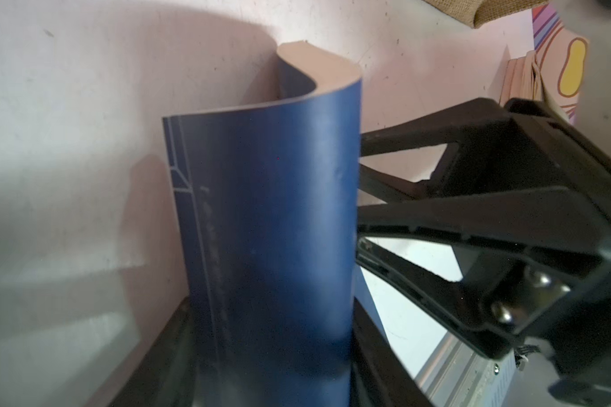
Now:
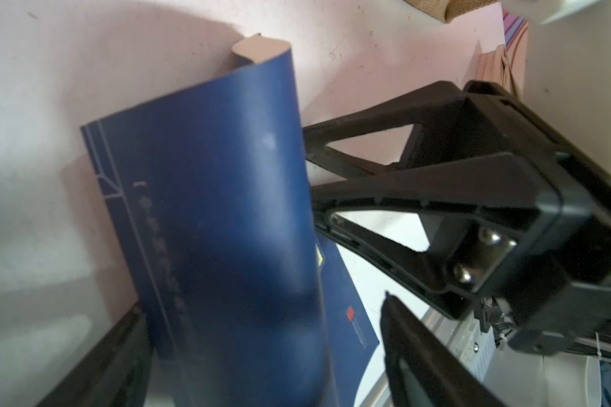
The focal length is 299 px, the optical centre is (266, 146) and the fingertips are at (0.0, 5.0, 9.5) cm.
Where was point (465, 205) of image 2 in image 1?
[513, 243]
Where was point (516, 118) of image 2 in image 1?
[567, 144]
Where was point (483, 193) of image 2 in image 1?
[535, 233]
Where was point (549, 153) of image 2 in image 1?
[610, 189]
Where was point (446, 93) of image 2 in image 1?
[487, 113]
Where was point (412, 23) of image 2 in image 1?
[439, 29]
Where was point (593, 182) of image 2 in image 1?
out of view
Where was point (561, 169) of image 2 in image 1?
out of view
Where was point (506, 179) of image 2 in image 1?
[562, 219]
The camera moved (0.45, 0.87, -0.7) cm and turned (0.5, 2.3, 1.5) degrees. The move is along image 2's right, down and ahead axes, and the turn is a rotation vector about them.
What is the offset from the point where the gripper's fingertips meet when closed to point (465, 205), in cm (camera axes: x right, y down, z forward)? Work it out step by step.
Match in image 1: (513, 243)
Lens distortion: small
Corrected for the turn = (513, 243) rotated by (-0.5, -2.3, -1.5) degrees = (496, 237)
Disparity in y = 237 - 205 = 32 px
Pixels from centre = 237 - 146 = 91 px
Depth = (focal length * move down - pixels from centre * move ahead) / disparity = (299 * 0.87 - 91 * (-0.7)) / 32 = (260.13 - (-63.7)) / 32 = 323.83 / 32 = 10.1 cm
Right of the camera = (x - centre x) * depth / focal length = (465 - 266) * 10.1 / 299 = 6.7 cm
Down from the camera = (y - centre y) * depth / focal length = (205 - 146) * 10.1 / 299 = 2.0 cm
Offset = (right, down, depth) - fingertips = (6.7, 2.0, 10.1) - (0.0, 5.0, 9.5) = (6.7, -3.0, 0.6) cm
Would the fingertips close on that exact spot? no
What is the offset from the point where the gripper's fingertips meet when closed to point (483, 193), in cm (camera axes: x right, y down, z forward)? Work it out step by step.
Match in image 1: (535, 233)
Lens distortion: small
Corrected for the turn = (535, 233) rotated by (-0.5, -2.3, -1.5) degrees = (517, 226)
Disparity in x = 517 - 483 = 34 px
Pixels from centre = 517 - 266 = 251 px
Depth = (focal length * move right - pixels from centre * move ahead) / disparity = (299 * 0.45 - 251 * (-0.7)) / 34 = (134.55 - (-175.7)) / 34 = 310.25 / 34 = 9.1 cm
Right of the camera = (x - centre x) * depth / focal length = (483 - 266) * 9.1 / 299 = 6.6 cm
Down from the camera = (y - centre y) * depth / focal length = (193 - 146) * 9.1 / 299 = 1.4 cm
Offset = (right, down, depth) - fingertips = (6.6, 1.4, 9.1) - (0.0, 5.0, 9.5) = (6.6, -3.6, -0.4) cm
Would the fingertips close on that exact spot? no
